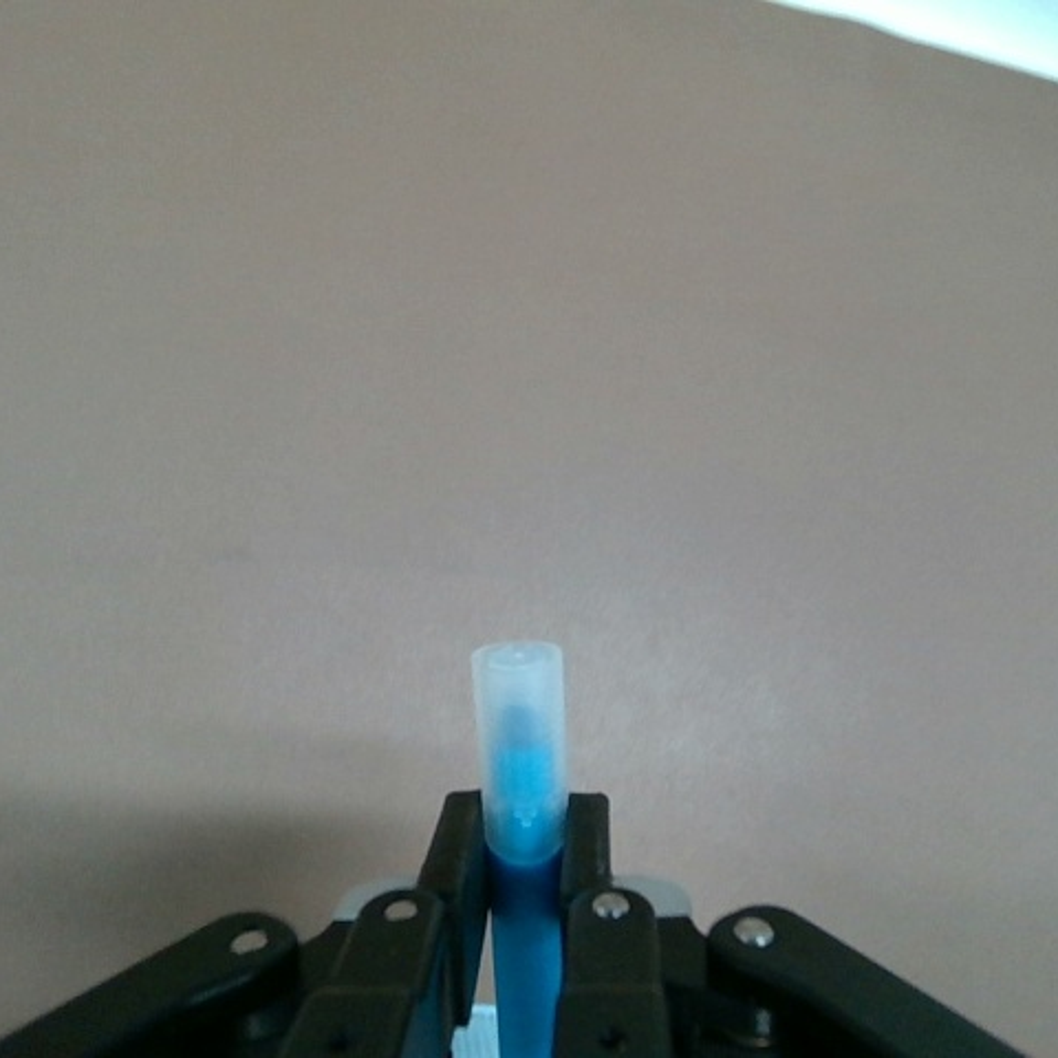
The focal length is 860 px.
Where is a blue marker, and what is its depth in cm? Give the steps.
Location: (516, 673)
Edge pixels: (490, 852), (560, 847)
Apparent size = sqrt((560 - 490)^2 + (852 - 847)^2) = 70 px
Actual size: about 1.2 cm
Depth = focal length * actual size / apparent size = 860 * 1.2 / 70 = 14.7 cm
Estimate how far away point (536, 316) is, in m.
0.336
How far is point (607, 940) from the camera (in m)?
0.111
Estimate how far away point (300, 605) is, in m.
0.292
